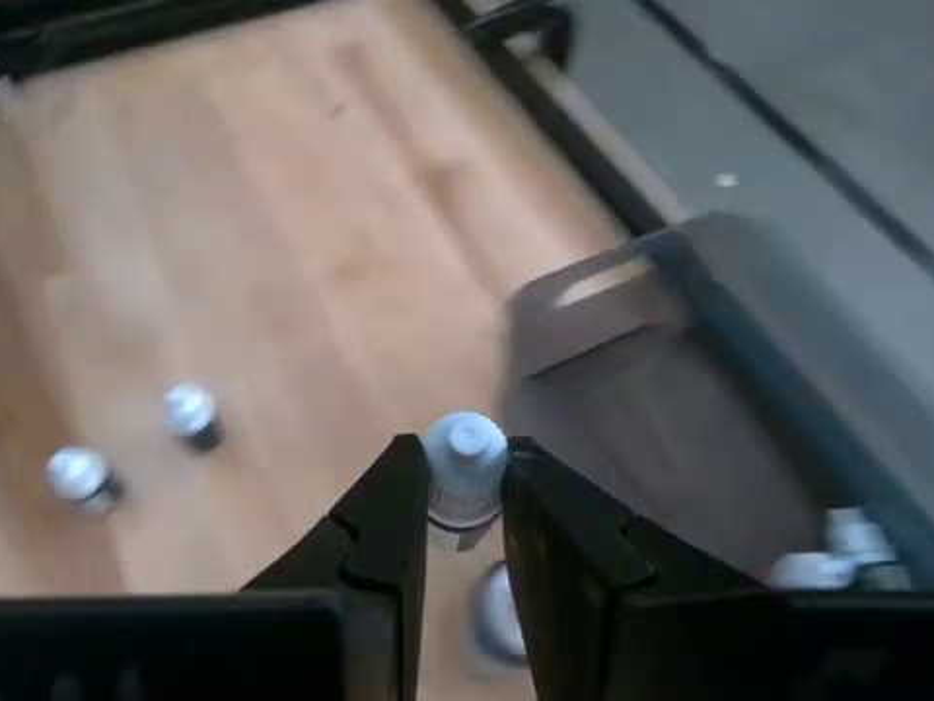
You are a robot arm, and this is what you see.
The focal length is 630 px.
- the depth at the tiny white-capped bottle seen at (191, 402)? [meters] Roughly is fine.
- 0.27 m
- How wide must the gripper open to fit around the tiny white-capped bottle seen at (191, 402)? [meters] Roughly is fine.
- 0.02 m
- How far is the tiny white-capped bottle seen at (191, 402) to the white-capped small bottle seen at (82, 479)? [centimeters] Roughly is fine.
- 5 cm
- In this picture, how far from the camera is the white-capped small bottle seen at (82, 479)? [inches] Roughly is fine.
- 10 in
